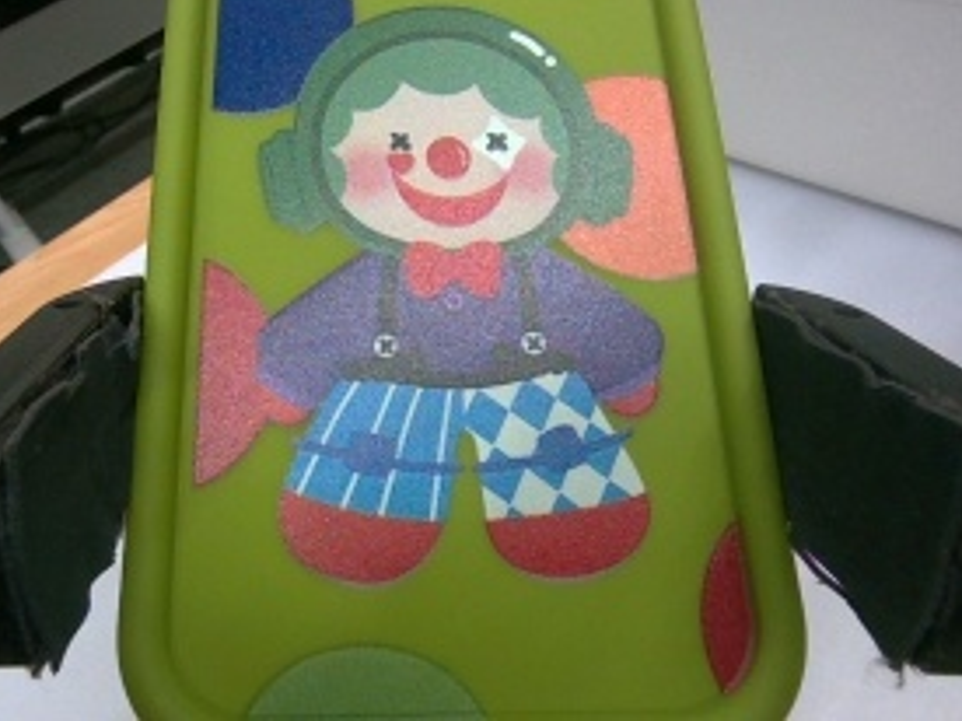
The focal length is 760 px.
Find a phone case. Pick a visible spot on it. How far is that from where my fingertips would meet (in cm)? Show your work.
Where the fingertips would meet: pixel (439, 352), depth ≈ 11.4 cm
Phone case: pixel (460, 530), depth ≈ 8.0 cm
Ahead = object depth - fingertip depth = 8.0 - 11.4 = -3.4 cm
Right of the fingertips ≈ -0.1 cm
Down from the fingertips ≈ 1.7 cm
Total distance = √(ahead² + right² + down²) = √((-3.4)² + (-0.1)² + 1.7²) = 3.8 cm
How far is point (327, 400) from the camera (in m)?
0.083
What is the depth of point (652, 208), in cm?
9.0
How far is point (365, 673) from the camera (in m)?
0.074
